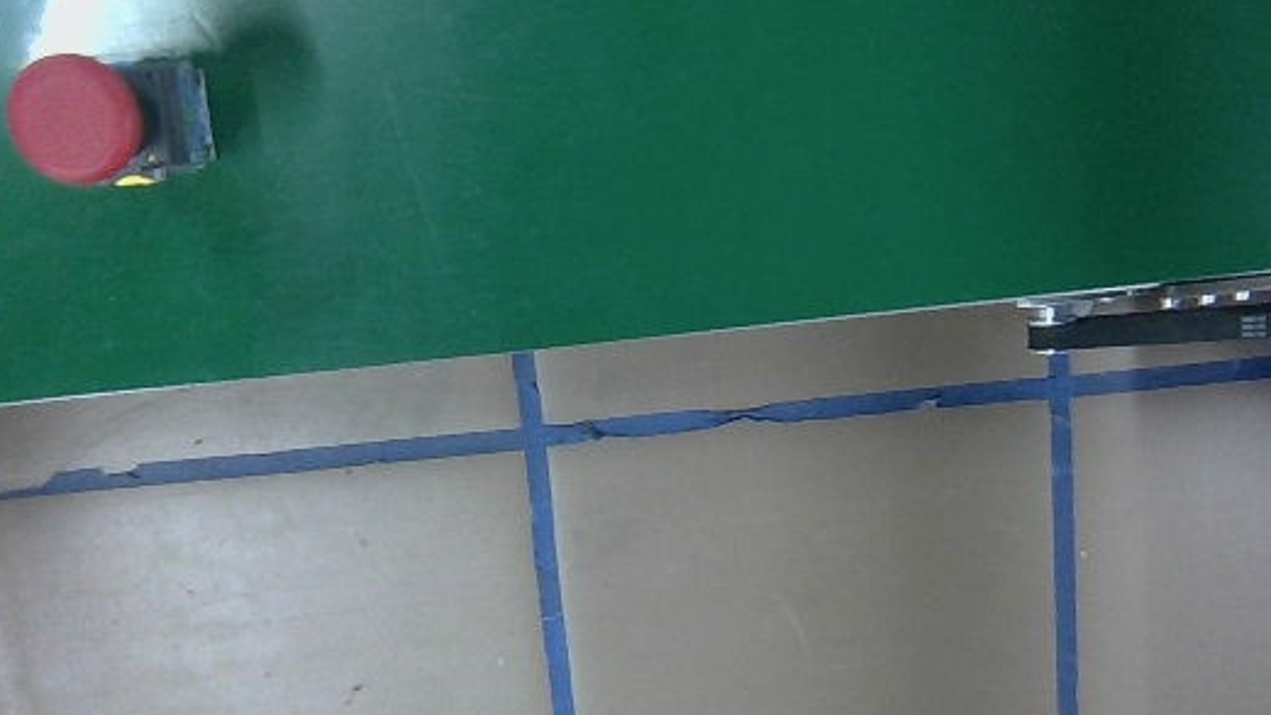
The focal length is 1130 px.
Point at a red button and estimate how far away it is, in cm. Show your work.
Location: (71, 115)
Edge pixels: (8, 119), (142, 119)
Size in pixels = 142 - 8 = 134 px
Physical size: about 4.2 cm
Depth = focal length * physical size / size in pixels = 1130 * 4.2 / 134 = 35.4 cm
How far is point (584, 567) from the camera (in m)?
0.516
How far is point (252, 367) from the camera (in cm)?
42.1
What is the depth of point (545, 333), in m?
0.422
